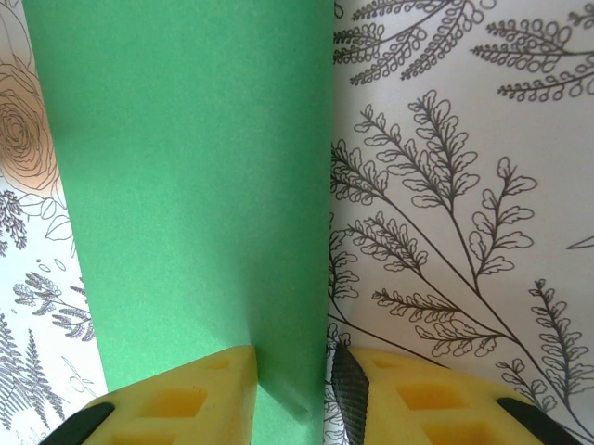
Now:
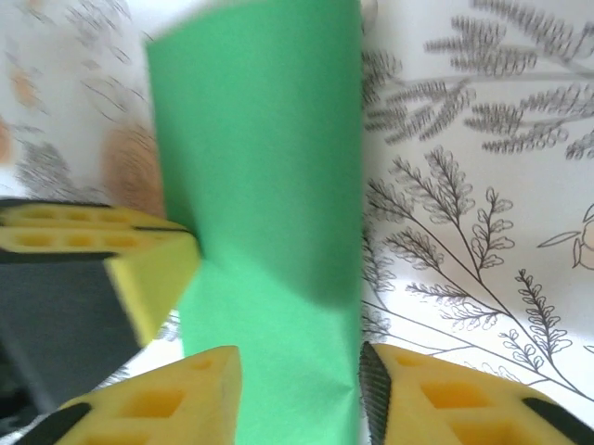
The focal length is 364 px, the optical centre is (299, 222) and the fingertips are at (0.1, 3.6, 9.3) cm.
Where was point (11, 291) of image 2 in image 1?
out of view
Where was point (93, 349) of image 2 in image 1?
out of view
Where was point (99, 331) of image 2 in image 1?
out of view
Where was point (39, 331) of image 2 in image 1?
out of view
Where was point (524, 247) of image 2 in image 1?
[548, 248]
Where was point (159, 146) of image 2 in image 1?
[40, 83]
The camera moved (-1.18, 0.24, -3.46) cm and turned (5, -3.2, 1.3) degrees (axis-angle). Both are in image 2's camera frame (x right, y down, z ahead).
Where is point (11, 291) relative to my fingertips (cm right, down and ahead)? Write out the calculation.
In image 1: out of view, so can't triangulate
Depth by eye ≈ 9.5 cm
Right of the camera ≈ -7.7 cm
Down from the camera ≈ 1.8 cm
From the fingertips = (right, down, depth) − fingertips = (-7.7, 1.8, 9.5) − (0.1, 3.6, 9.3) = (-7.8, -1.8, 0.2) cm
Is that point where the fingertips would close? no
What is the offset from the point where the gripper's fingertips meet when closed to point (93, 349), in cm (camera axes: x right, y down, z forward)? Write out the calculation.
In image 1: out of view, so can't triangulate
Depth by eye ≈ 11.2 cm
Right of the camera = (x − centre x) × depth / focal length = (93 − 299) × 11.2 / 364 = -6.3 cm
Down from the camera = (y − centre y) × depth / focal length = (349 − 222) × 11.2 / 364 = 3.9 cm
From the fingertips = (right, down, depth) − fingertips = (-6.3, 3.9, 11.2) − (0.1, 3.6, 9.3) = (-6.4, 0.3, 1.9) cm
Is that point where the fingertips would close? no
